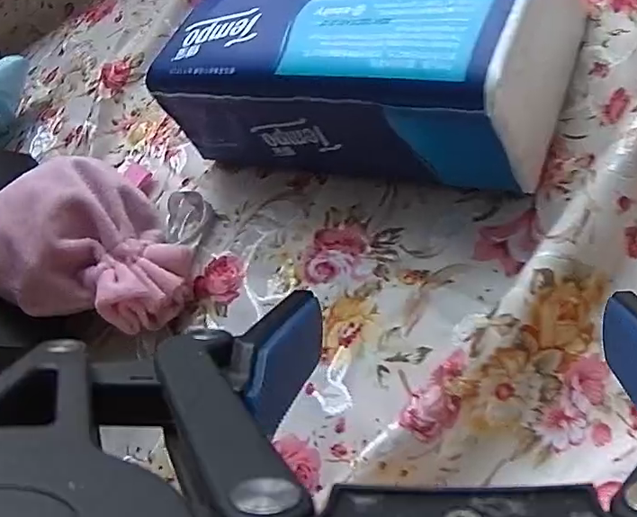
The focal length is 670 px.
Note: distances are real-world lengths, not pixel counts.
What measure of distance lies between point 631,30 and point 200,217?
19.8cm

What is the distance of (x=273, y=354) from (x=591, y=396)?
11.6 centimetres

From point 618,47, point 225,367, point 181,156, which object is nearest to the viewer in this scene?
point 225,367

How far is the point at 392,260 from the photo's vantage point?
235 mm

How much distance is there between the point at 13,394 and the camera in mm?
85

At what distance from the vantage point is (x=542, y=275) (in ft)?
0.599

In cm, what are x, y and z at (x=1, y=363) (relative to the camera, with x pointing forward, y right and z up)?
(26.5, -13.8, -4.9)

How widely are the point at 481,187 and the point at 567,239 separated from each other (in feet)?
0.170

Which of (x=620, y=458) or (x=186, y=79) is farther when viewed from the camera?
(x=186, y=79)

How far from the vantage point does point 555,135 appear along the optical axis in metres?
0.228

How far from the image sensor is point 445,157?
0.216 metres

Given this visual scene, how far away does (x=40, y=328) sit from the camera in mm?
277

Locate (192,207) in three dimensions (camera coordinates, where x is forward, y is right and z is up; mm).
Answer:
(299, -57, 22)

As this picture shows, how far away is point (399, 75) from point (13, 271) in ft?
0.580

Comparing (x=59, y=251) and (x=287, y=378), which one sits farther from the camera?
(x=59, y=251)

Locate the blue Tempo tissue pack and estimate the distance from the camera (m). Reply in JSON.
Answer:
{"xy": [378, 50], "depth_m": 0.204}

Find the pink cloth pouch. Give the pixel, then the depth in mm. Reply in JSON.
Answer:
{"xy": [76, 245], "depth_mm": 258}

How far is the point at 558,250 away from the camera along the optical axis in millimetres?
185

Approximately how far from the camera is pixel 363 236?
247mm
